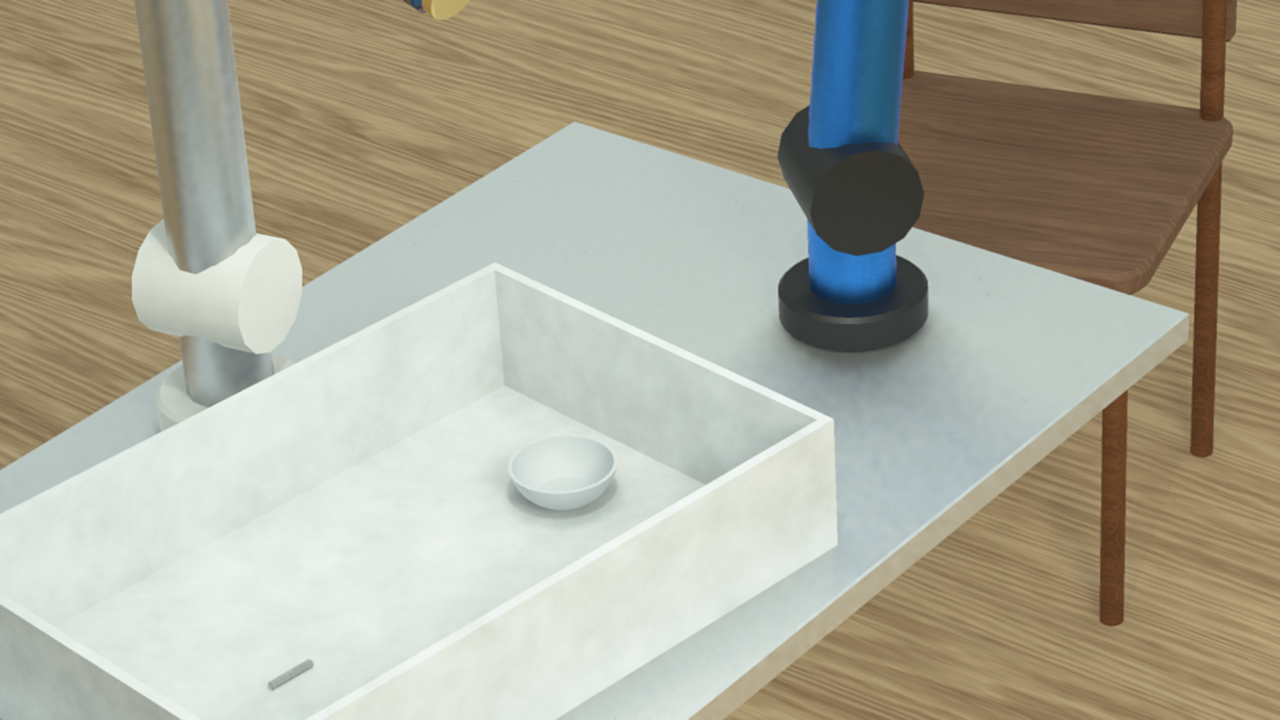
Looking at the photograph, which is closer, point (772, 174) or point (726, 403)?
point (726, 403)

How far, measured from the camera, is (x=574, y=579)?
2678 mm

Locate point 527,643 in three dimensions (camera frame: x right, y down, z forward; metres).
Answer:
(-0.084, 0.212, 2.664)

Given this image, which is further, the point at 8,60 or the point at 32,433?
the point at 8,60

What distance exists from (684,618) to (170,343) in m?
2.076

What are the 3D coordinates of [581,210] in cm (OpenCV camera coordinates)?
(-5.6, -14.4, 342.4)

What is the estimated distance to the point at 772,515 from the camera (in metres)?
2.827

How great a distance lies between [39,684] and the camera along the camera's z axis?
8.808 feet

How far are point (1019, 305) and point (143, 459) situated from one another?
0.833 metres

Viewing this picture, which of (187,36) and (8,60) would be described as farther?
(8,60)

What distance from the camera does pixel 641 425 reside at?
301.8cm

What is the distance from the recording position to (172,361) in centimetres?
470.4

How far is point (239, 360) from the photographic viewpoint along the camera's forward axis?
3052mm

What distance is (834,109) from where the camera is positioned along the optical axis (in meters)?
3.079

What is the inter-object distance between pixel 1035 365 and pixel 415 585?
611 mm

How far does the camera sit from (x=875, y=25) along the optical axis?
3036mm

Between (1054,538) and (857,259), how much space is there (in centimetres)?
116.4

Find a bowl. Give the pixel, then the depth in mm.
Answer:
(563, 470), 3003 mm
